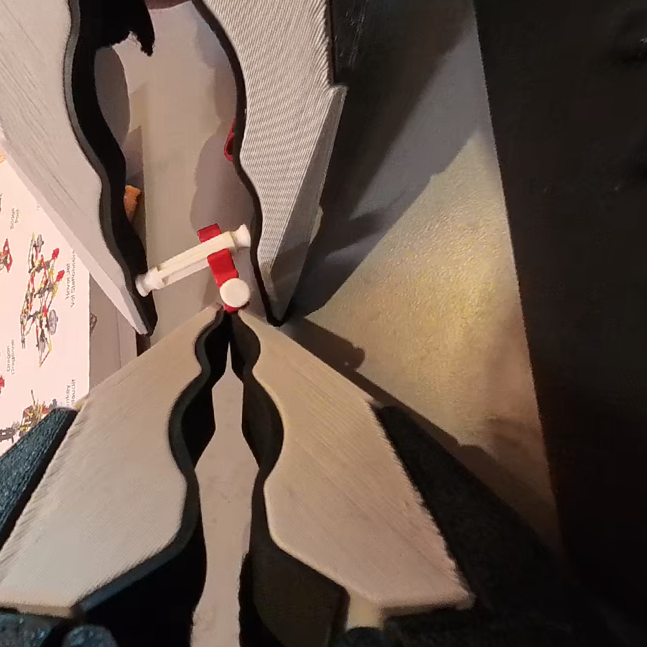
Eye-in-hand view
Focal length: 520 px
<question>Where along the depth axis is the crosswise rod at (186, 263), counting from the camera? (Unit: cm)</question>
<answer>13.3 cm.</answer>
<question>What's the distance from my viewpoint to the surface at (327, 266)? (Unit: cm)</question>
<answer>15.0 cm.</answer>
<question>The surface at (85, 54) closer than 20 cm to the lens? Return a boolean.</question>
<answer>True</answer>
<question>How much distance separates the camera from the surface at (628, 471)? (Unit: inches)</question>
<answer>3.7 in.</answer>
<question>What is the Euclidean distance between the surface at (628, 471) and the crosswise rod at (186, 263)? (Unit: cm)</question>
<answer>10.2 cm.</answer>
